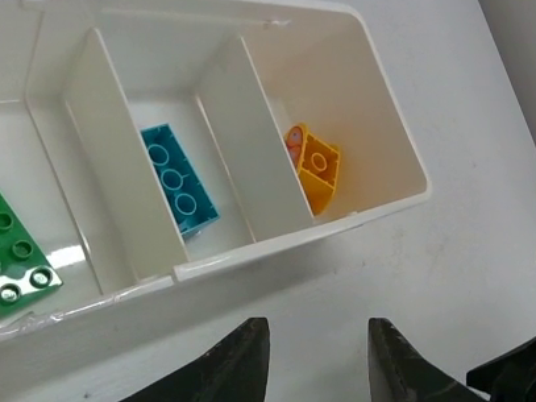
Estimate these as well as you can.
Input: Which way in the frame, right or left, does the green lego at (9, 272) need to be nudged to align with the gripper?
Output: right
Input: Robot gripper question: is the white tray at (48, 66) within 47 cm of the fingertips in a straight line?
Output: yep
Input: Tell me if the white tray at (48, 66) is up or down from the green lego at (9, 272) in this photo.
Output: up
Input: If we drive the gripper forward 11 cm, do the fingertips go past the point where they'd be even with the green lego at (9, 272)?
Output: yep
